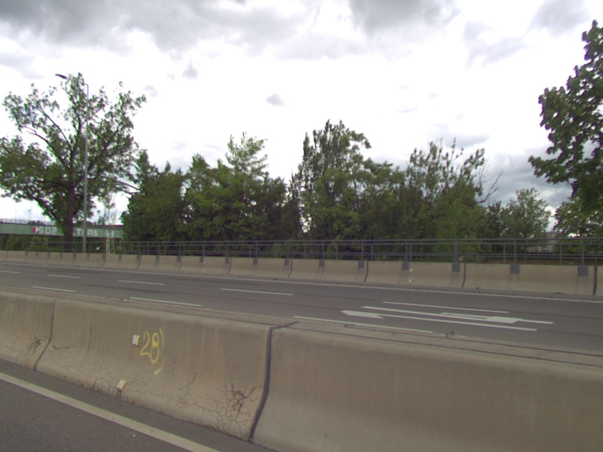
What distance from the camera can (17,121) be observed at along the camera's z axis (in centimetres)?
4479

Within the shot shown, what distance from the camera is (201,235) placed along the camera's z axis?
30698mm

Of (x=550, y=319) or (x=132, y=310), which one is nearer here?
(x=550, y=319)

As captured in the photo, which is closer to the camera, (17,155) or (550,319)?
(550,319)

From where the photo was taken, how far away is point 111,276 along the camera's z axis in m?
24.0

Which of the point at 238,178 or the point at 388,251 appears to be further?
the point at 238,178

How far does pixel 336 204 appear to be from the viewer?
25193mm

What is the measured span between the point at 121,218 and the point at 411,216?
22031 mm

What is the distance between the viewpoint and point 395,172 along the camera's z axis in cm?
2271

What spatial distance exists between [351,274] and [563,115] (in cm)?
844

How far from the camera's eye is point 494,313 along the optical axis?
1096 cm

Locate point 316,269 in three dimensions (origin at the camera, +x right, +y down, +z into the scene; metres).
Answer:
(0.56, 1.60, 19.55)

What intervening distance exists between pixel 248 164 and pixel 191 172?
6166 mm

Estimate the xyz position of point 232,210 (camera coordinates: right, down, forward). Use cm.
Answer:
(-417, -91, 3129)

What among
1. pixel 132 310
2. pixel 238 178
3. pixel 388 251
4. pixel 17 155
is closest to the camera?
pixel 132 310

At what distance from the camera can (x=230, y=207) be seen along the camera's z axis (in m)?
28.5

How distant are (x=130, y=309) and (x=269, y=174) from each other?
19135 millimetres

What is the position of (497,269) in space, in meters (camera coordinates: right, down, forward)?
(5.73, 1.25, 15.33)

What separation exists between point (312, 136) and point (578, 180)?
15419mm

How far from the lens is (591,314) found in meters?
10.7

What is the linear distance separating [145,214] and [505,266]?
75.6 ft

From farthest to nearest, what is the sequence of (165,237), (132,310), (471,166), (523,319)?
(165,237), (471,166), (132,310), (523,319)

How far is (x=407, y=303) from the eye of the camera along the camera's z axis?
12.8m
